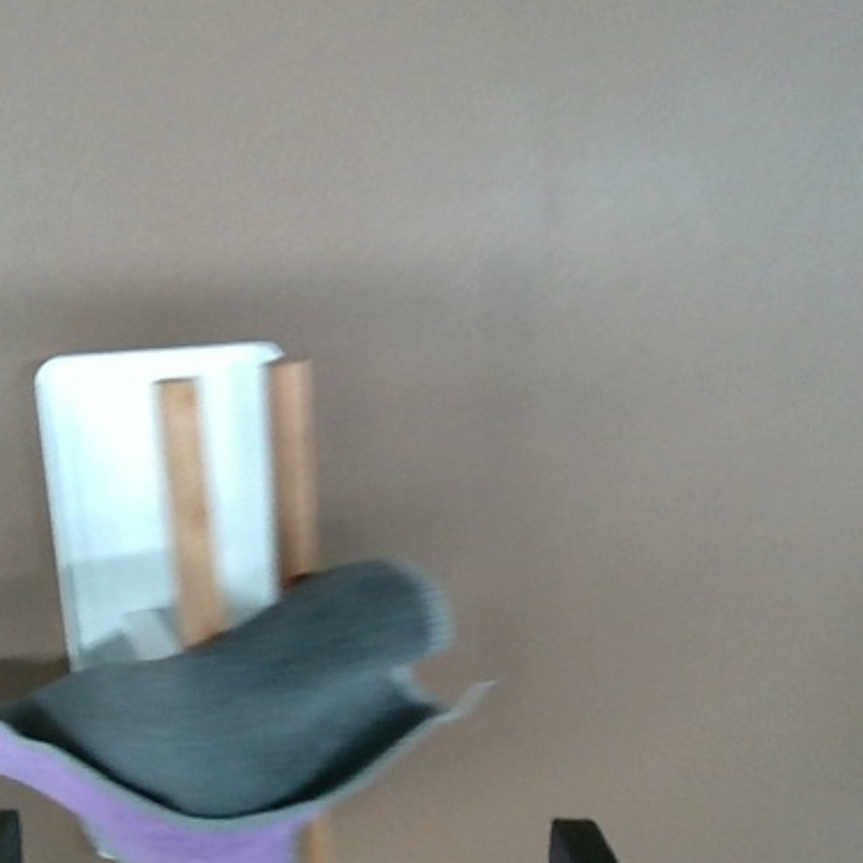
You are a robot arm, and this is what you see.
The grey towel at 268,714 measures 63 mm across.
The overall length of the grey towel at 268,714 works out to 131 mm.
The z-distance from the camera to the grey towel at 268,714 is 299 mm.
